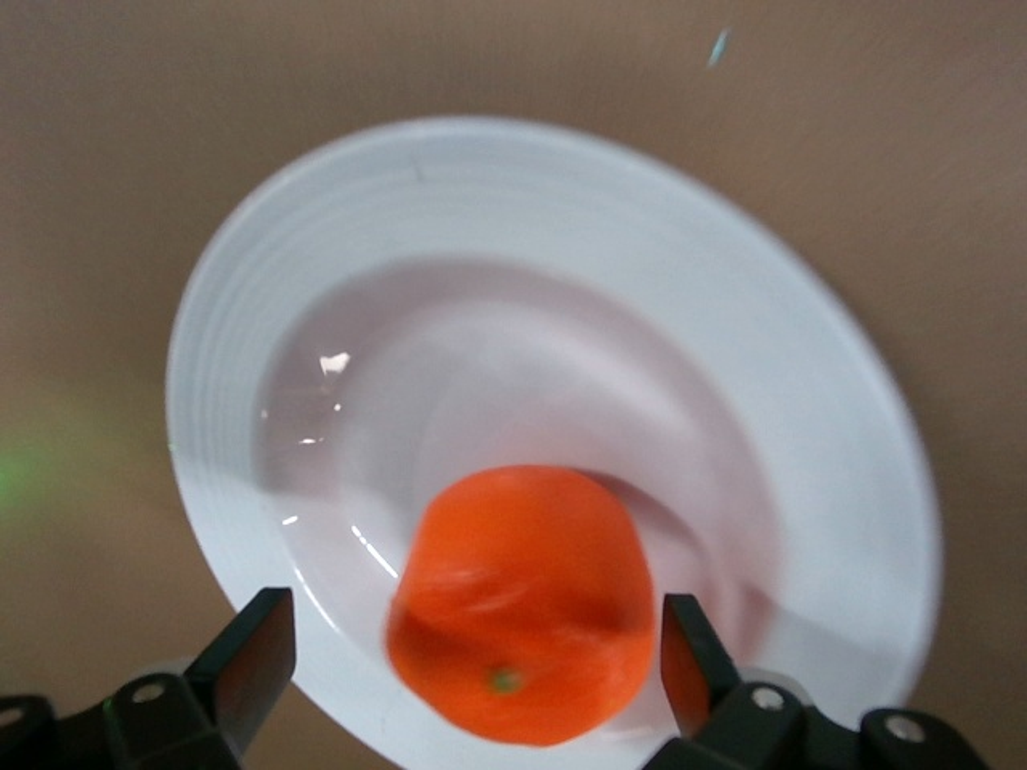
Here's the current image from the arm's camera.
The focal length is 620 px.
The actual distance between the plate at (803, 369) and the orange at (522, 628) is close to 83 millimetres.
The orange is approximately 64 millimetres in width.
